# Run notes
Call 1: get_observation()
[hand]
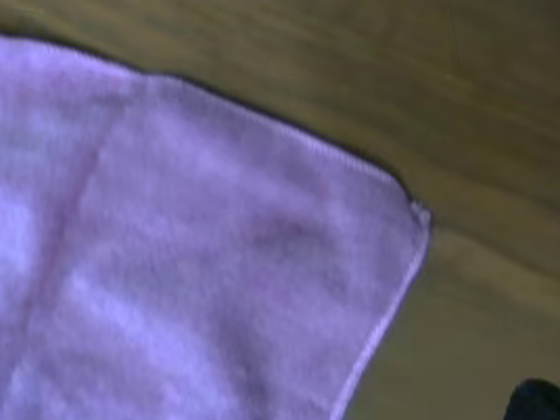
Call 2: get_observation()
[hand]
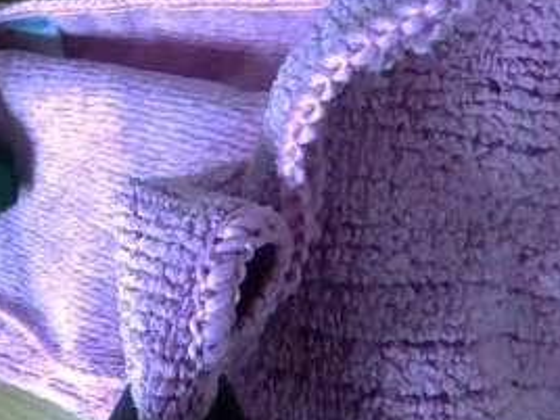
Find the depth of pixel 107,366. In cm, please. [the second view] 17.0 cm
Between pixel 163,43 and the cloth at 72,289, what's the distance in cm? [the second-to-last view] 11.8 cm
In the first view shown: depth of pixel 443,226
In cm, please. 31.8 cm
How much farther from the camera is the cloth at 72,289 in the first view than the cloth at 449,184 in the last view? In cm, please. 18.0 cm
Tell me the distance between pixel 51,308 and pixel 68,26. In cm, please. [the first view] 12.8 cm
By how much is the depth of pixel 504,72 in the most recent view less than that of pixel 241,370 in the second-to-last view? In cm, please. 19.1 cm
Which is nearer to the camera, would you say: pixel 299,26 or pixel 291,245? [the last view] pixel 291,245
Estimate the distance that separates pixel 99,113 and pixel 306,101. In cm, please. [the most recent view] 8.9 cm
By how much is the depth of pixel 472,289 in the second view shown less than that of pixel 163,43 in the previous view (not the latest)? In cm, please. 19.6 cm
